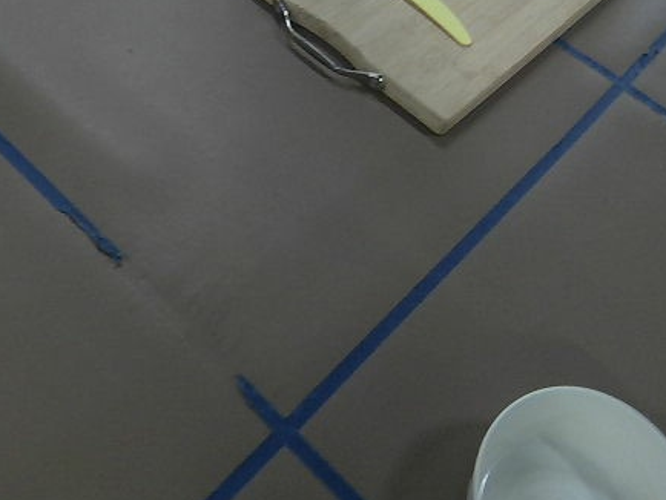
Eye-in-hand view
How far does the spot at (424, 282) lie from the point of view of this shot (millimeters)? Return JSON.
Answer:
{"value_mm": 467}
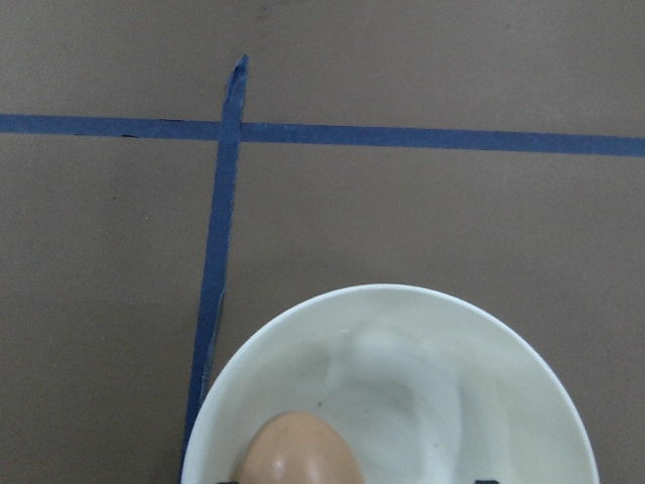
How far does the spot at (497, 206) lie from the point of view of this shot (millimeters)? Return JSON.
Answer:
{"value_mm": 208}
